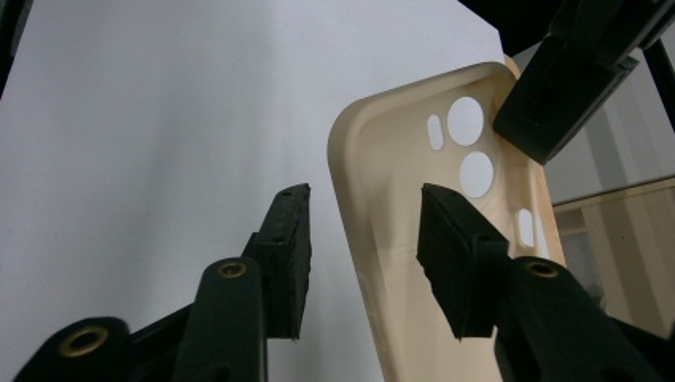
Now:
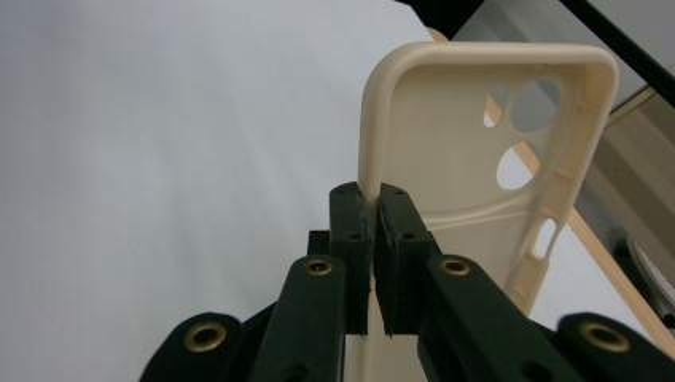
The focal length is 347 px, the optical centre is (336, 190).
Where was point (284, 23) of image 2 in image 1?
[376, 27]
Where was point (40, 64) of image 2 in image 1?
[158, 34]
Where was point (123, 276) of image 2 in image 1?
[189, 264]
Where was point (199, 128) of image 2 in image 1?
[277, 131]
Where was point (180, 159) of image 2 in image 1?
[254, 162]
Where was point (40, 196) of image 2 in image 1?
[138, 174]
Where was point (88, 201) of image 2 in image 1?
[174, 187]
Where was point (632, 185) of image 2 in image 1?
[630, 258]
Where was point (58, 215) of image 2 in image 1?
[148, 196]
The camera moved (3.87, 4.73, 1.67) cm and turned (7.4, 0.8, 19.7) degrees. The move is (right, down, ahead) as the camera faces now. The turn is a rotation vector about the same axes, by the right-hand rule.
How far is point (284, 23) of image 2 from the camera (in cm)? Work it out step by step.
Match in image 1: (376, 27)
Lens distortion: small
With the camera's turn undone = (376, 27) rotated by (-7.4, -0.8, -19.7) degrees = (322, 75)
Disparity in y = 75 − 23 = 52 px
Pixels from centre = 75 − 190 = -115 px
Depth = (focal length × move down − pixels from centre × move ahead) ÷ disparity = (347 × 4.73 − (-115) × 1.67) ÷ 52 = (1641.31 − (-192.05)) ÷ 52 = 1833.36 ÷ 52 = 35.3 cm
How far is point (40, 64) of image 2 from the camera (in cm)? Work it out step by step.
Match in image 1: (158, 34)
Lens distortion: small
With the camera's turn undone = (158, 34) rotated by (-7.4, -0.8, -19.7) degrees = (125, 150)
Disparity in y = 150 − 64 = 86 px
Pixels from centre = 150 − 190 = -40 px
Depth = (focal length × move down − pixels from centre × move ahead) ÷ disparity = (347 × 4.73 − (-40) × 1.67) ÷ 86 = (1641.31 − (-66.8)) ÷ 86 = 1708.11 ÷ 86 = 19.9 cm
